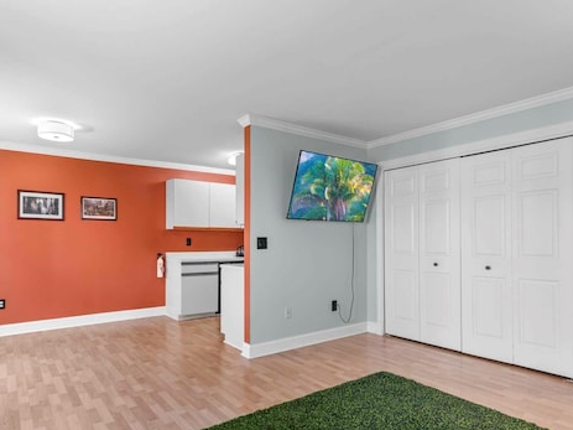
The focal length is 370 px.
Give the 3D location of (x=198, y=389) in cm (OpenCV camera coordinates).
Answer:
(-71, 140, 282)

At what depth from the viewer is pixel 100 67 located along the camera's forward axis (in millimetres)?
2607

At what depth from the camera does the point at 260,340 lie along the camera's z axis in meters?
3.73

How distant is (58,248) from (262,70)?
3.86m

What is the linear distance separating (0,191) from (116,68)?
3.04 m

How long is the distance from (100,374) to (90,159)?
3.25 meters

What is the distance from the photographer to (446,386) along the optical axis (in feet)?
10.0

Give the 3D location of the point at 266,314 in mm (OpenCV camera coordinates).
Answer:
(-220, 1054, 3820)

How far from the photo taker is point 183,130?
4.21 metres

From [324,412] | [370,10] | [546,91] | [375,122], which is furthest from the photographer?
[375,122]

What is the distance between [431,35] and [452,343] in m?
3.08

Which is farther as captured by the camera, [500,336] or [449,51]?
[500,336]

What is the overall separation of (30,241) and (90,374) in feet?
8.03

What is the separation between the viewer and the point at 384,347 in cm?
413

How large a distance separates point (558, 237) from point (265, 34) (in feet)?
9.74

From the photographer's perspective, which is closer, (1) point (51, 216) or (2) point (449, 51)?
(2) point (449, 51)

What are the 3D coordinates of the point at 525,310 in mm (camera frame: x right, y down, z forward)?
(2167, 883, 3514)

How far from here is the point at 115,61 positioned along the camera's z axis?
99.5 inches

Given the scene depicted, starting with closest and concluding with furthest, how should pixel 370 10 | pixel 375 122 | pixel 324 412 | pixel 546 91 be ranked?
pixel 370 10, pixel 324 412, pixel 546 91, pixel 375 122

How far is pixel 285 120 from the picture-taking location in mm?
3995

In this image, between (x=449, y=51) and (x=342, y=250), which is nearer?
(x=449, y=51)

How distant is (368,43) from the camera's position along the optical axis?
97.4 inches

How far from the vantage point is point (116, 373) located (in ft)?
10.2
